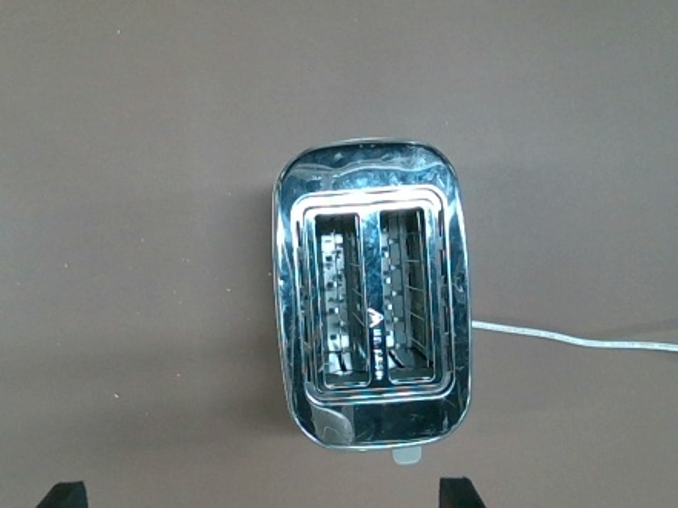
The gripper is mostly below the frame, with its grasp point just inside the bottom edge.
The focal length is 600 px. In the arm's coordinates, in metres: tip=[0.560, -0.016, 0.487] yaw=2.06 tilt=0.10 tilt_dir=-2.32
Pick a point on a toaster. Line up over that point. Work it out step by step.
Toaster: pixel (374, 294)
Going straight down, the gripper lands at: (299, 339)
Gap right in the image ≈ 0.060 m
Gap up in the image ≈ 0.035 m
Image right, in the arm's axes = (cos(yaw), sin(yaw)) = (cos(2.06), sin(2.06)) = (-0.470, 0.883)
Image up, in the arm's axes = (-sin(yaw), cos(yaw)) = (-0.883, -0.470)
Move = gap right × image right + gap up × image up = 0.060 × (-0.470, 0.883) + 0.035 × (-0.883, -0.470) = (-0.059, 0.037) m
New position = tip + move = (0.560, -0.016) + (-0.059, 0.037) = (0.501, 0.021) m
Distance to move = √((-0.059)² + 0.037²) = 0.070 m
Lined up already (within 0.02 m)? 0.070 ≥ 0.02, so no
